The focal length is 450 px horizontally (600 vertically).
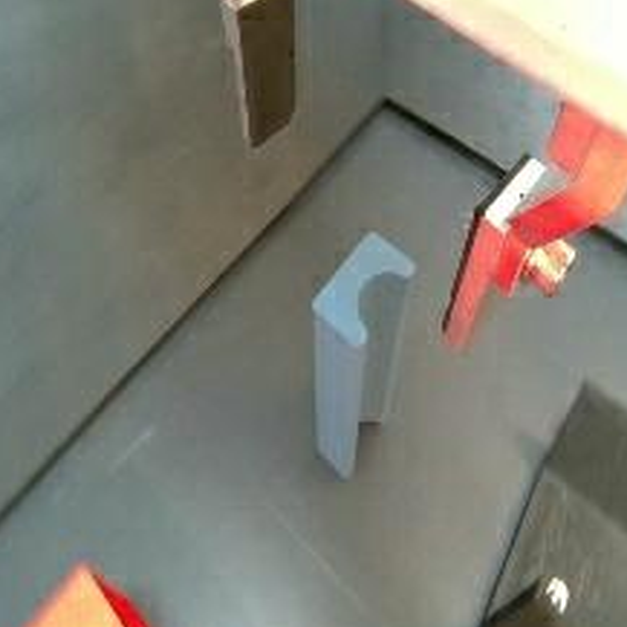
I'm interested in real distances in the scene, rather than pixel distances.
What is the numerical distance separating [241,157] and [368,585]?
0.21 meters

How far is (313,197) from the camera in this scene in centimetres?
34.0

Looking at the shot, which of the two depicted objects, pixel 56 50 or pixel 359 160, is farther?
pixel 359 160

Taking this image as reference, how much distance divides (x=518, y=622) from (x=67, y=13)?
30.8cm

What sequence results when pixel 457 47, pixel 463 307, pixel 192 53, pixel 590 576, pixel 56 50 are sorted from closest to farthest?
pixel 463 307 → pixel 590 576 → pixel 56 50 → pixel 192 53 → pixel 457 47

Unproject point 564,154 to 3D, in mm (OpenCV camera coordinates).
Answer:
(51, -24, 89)

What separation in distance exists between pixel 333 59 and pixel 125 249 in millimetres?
193

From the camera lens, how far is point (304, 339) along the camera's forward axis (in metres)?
0.28

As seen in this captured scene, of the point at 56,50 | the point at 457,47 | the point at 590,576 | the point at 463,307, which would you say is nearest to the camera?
the point at 463,307

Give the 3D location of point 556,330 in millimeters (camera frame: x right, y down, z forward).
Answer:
(155, 8, 284)

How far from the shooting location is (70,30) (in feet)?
0.81

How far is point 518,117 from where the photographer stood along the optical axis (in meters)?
0.33

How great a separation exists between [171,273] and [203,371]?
0.05 metres

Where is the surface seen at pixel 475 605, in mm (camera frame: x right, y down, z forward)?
(78, 106, 217)

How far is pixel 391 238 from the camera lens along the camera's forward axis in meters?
0.32

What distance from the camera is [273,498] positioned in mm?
242

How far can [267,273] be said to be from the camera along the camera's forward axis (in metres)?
0.31

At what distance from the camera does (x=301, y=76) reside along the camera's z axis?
0.33 m

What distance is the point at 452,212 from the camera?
331 mm

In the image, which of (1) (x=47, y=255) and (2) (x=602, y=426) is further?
(1) (x=47, y=255)

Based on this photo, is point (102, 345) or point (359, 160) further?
point (359, 160)

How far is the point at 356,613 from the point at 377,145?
259 millimetres

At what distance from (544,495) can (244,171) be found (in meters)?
0.23
